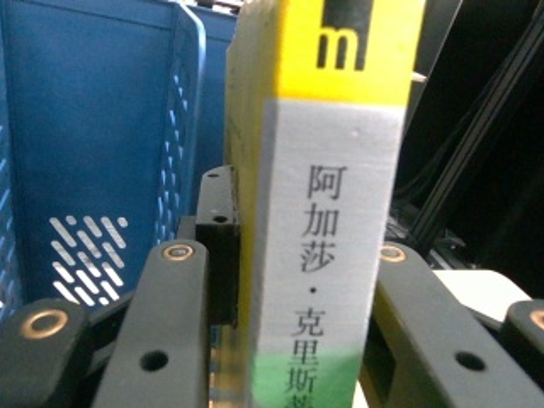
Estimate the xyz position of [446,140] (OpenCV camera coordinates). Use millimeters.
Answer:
(726, -267, 1610)

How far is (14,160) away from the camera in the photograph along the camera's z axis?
0.194 metres

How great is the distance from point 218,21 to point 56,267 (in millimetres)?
195

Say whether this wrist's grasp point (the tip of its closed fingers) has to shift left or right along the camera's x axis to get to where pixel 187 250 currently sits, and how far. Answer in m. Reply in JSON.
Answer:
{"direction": "left", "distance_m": 0.018}

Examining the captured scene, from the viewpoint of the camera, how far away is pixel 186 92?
14.9cm

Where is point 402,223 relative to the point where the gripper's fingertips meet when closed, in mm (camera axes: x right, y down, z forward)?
(629, 88, 1745)

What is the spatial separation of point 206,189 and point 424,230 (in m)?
1.668

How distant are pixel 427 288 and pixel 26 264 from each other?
25.4 cm

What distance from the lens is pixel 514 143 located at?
1.388 meters

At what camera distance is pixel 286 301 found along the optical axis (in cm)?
5.9

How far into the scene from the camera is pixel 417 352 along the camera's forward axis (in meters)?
0.056

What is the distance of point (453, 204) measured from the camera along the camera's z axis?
156.8 centimetres

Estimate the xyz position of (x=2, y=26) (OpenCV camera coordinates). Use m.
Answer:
(-0.128, -0.084, 0.163)

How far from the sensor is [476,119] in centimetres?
142.8

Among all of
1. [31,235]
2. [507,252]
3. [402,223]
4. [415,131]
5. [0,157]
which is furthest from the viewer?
[402,223]

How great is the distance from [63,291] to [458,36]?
1.638 meters

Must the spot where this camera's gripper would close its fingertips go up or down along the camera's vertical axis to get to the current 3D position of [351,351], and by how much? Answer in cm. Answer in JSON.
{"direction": "down", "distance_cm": 1.7}

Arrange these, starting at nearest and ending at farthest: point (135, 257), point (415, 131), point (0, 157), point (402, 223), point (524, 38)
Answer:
point (0, 157) < point (135, 257) < point (524, 38) < point (415, 131) < point (402, 223)

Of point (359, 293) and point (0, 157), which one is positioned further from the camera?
point (0, 157)

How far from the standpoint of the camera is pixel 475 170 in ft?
4.869

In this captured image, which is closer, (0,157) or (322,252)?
(322,252)

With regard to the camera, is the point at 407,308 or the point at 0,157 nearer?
the point at 407,308

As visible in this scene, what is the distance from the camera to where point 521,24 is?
4.359 ft

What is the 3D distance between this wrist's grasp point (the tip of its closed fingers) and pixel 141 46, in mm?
136

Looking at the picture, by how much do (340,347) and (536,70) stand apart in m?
1.556

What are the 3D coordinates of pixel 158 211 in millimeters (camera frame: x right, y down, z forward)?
(-69, 5, 220)
